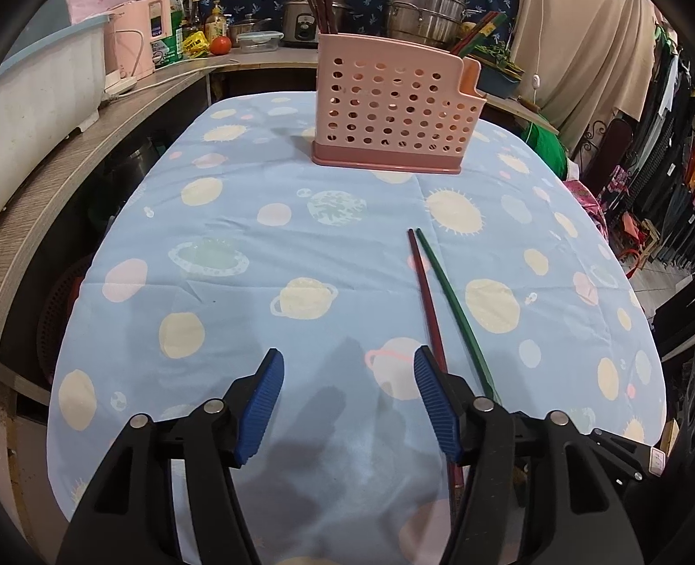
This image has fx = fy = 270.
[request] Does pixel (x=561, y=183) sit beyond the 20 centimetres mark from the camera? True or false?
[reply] true
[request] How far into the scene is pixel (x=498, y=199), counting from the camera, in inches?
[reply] approx. 11.2 inches
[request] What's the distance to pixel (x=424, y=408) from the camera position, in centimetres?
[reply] approx. 14.9 centimetres
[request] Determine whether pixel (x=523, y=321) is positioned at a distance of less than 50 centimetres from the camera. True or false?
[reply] true
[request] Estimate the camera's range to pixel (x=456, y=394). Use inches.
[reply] approx. 3.2 inches
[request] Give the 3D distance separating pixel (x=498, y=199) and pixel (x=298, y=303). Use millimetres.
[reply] approx. 264 millimetres
